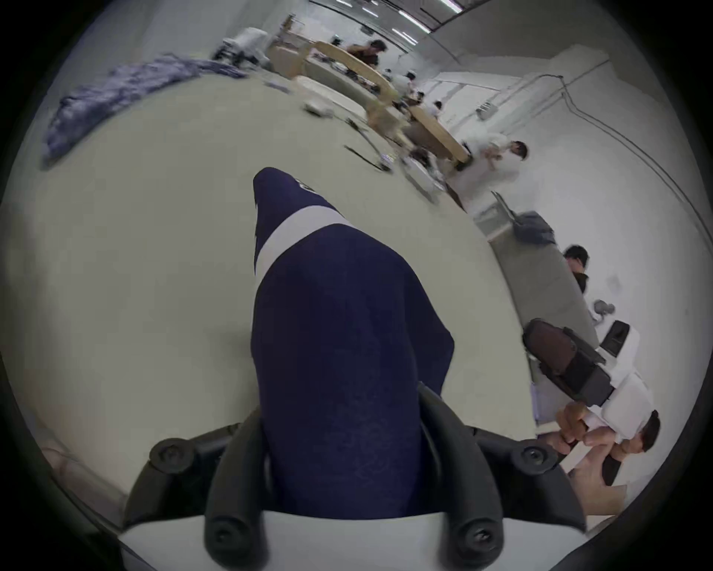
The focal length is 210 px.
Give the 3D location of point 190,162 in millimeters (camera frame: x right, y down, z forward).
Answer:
(-220, -164, 189)

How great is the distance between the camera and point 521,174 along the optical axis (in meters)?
2.382

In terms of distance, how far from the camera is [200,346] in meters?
0.138

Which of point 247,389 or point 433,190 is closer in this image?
point 247,389

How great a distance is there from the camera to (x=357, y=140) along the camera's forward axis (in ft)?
1.835

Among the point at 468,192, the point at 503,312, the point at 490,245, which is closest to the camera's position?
the point at 503,312

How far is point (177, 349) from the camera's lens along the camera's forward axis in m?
0.124

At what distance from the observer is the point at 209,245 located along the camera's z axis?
6.97 inches

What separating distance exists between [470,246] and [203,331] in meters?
0.899

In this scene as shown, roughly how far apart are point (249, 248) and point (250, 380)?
133mm

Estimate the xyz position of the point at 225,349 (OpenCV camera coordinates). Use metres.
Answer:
(-0.111, 0.053, 0.151)

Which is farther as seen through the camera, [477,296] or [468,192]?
[468,192]

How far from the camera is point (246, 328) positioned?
170 mm

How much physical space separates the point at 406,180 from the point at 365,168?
22.2 cm

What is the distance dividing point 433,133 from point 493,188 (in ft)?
8.462

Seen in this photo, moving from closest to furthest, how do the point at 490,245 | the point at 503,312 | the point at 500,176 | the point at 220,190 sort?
the point at 220,190 → the point at 503,312 → the point at 490,245 → the point at 500,176

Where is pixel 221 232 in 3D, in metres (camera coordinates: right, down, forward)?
(-0.144, -0.057, 0.190)

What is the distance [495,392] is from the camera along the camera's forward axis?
41.8 centimetres

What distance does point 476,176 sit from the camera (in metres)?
3.175

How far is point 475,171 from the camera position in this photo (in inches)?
122.53

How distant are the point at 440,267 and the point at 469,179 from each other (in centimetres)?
390.3

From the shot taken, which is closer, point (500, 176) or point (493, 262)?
point (493, 262)

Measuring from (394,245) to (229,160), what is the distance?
12.30 inches
